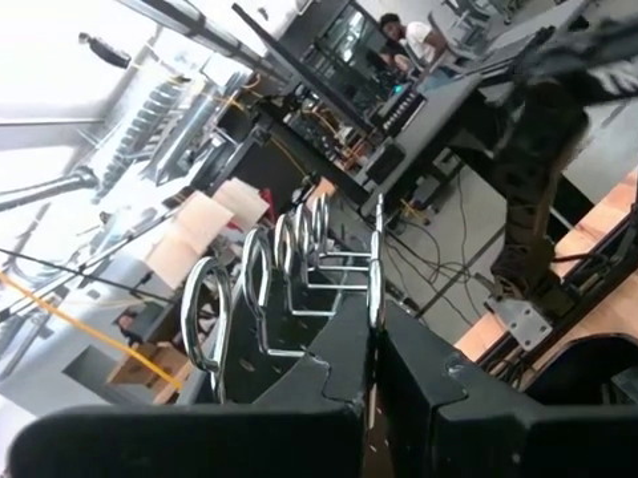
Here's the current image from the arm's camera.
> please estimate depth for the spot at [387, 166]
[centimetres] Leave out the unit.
106.7
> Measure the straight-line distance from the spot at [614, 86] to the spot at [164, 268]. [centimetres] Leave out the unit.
202.8
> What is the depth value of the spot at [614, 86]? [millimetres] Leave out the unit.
248
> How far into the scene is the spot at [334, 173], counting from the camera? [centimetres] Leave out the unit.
101.7
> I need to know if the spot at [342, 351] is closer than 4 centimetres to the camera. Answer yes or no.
No
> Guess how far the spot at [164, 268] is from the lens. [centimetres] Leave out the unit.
204.9
